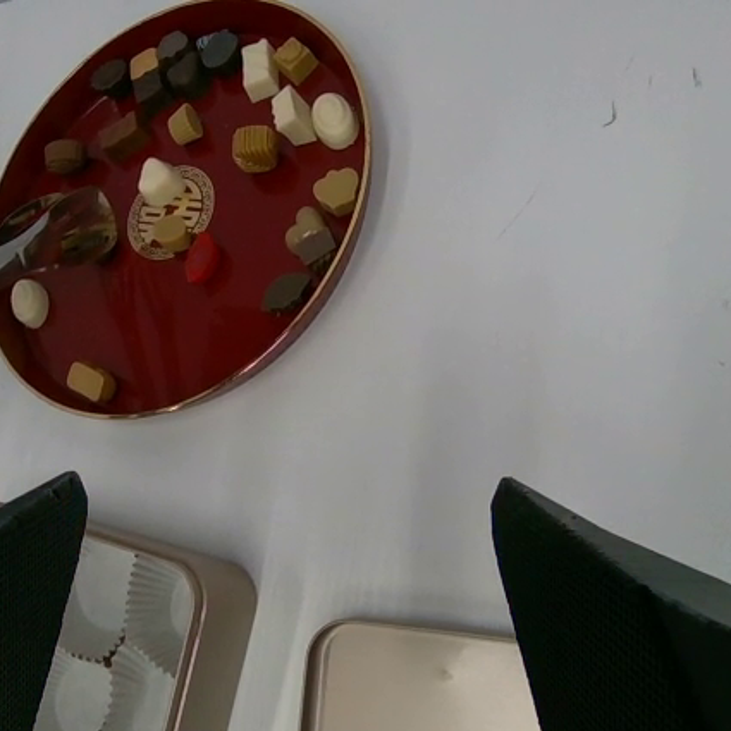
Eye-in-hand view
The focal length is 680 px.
Q1. As a shutter curtain closes across the frame starting from the left, which is hidden last, the gold emblem or the cream round candy at (332, 116)? Answer in JSON.
A1. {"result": "the cream round candy"}

Q2. When shrinking the frame from the right edge only, which survives the crop longest, the cream round candy at (332, 116) or the gold emblem? Answer in JSON.
A2. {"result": "the gold emblem"}

Q3. Within the frame, could more equal-width items be lined up side by side to the right of the red plate at (179, 343) than to its left? Answer in JSON.
A3. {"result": "yes"}

